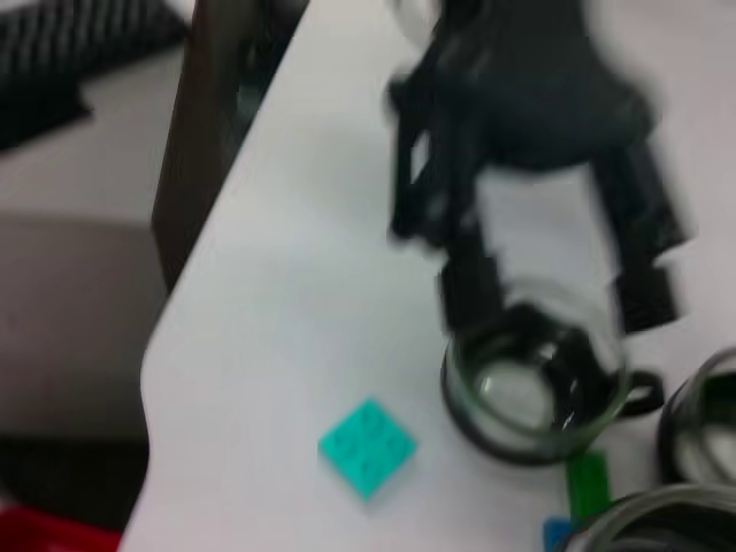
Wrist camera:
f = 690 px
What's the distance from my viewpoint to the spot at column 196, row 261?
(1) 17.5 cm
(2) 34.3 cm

2

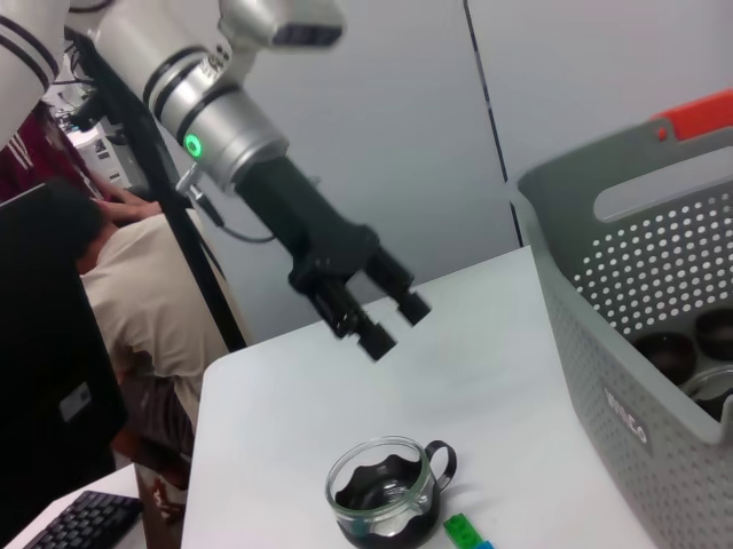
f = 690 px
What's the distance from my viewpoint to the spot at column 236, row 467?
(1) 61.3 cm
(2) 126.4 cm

1

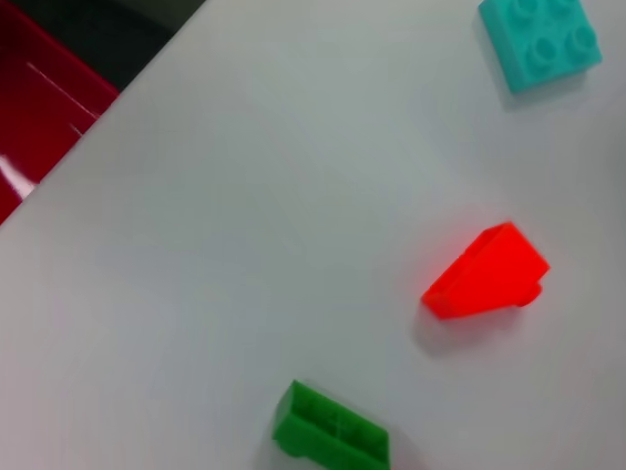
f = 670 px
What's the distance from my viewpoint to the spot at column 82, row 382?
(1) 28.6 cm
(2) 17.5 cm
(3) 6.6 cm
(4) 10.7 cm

2

